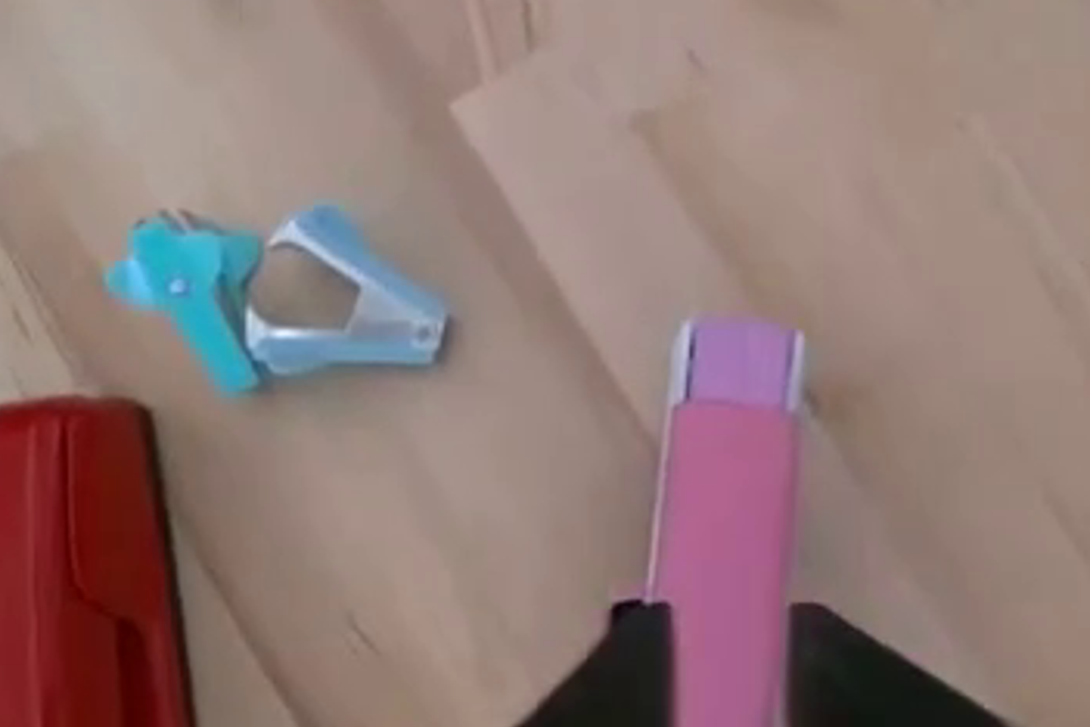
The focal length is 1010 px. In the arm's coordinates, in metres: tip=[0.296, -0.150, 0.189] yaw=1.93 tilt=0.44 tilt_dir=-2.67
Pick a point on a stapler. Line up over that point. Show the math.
Stapler: pixel (728, 473)
Where the gripper would land: (718, 609)
Offset right in the image ≈ 0.003 m
Offset up in the image ≈ 0.033 m
Image right, in the arm's axes = (cos(yaw), sin(yaw)) = (cos(1.93), sin(1.93)) = (-0.352, 0.936)
Image up, in the arm's axes = (-sin(yaw), cos(yaw)) = (-0.936, -0.352)
Move = offset right × image right + offset up × image up = 0.003 × (-0.352, 0.936) + 0.033 × (-0.936, -0.352) = (-0.032, -0.009) m
Target = tip + move = (0.296, -0.150) + (-0.032, -0.009) = (0.264, -0.159) m
Length of the move = √((-0.032)² + (-0.009)²) = 0.033 m
Lined up before moving (within 0.02 m)? 0.033 ≥ 0.02, so no
